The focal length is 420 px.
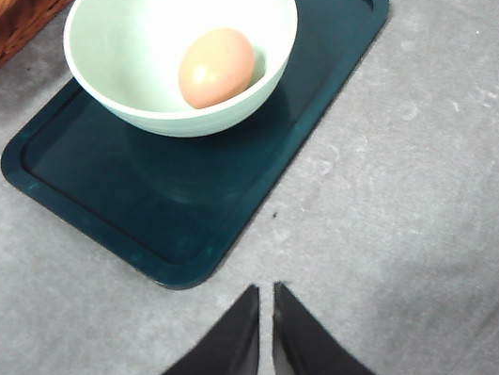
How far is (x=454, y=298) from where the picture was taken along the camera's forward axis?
235mm

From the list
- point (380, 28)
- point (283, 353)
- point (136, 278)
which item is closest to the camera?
point (283, 353)

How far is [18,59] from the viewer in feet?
1.067

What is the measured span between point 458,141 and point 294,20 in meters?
0.132

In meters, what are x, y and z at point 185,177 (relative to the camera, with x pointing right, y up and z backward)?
(-0.041, 0.006, -0.273)

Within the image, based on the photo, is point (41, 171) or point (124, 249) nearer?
point (124, 249)

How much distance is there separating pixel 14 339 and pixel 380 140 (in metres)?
0.249

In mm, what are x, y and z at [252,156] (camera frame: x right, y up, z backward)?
(2, 20, -276)

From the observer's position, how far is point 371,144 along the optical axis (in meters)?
0.278

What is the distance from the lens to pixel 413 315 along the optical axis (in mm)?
233

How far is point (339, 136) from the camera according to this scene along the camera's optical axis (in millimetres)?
283

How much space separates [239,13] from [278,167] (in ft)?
0.362

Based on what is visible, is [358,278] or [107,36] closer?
[358,278]

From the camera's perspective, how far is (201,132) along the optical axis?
0.252 metres

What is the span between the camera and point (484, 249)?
0.244m

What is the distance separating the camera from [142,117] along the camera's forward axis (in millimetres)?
233

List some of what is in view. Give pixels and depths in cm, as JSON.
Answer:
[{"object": "egg", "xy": [216, 67], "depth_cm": 25.8}]

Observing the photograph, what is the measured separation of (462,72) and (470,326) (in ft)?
0.567
